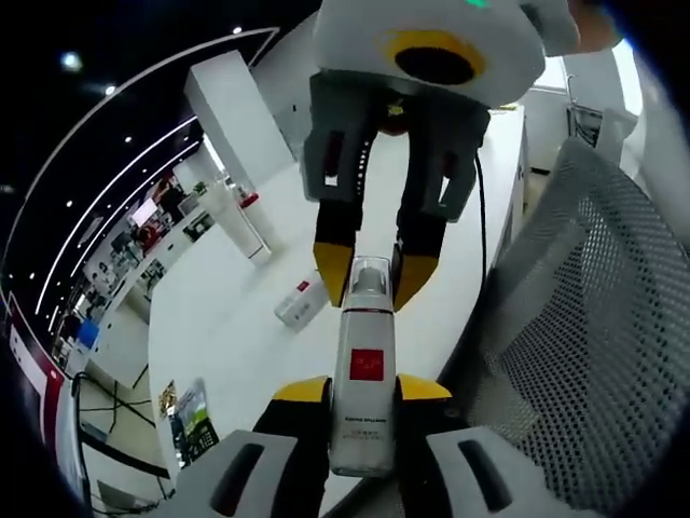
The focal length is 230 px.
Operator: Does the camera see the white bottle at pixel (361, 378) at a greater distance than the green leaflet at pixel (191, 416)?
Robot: No.
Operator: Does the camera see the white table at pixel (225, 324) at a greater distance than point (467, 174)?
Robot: Yes.
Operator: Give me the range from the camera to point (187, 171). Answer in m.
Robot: Approx. 4.175 meters.
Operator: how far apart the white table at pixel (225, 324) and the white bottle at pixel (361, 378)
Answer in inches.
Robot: Approx. 13.6 inches.
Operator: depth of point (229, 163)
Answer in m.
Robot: Approx. 2.403 meters.
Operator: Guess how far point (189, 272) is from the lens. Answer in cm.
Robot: Approx. 64.3 centimeters.
